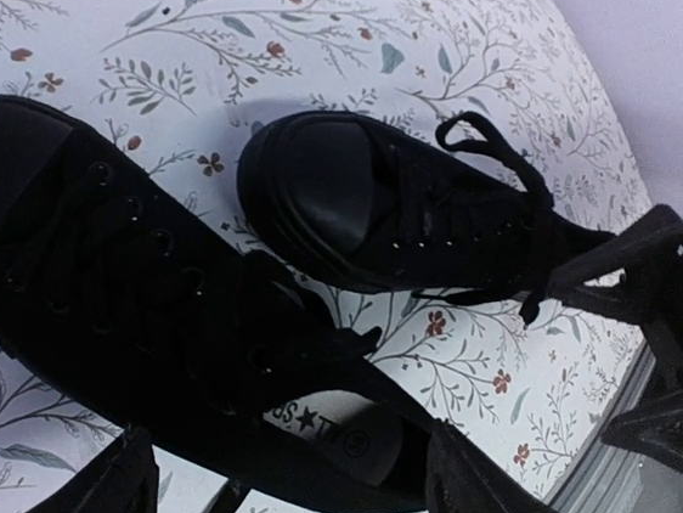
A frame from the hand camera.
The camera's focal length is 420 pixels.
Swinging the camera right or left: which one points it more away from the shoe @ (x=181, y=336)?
right
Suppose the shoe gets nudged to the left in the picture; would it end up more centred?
no
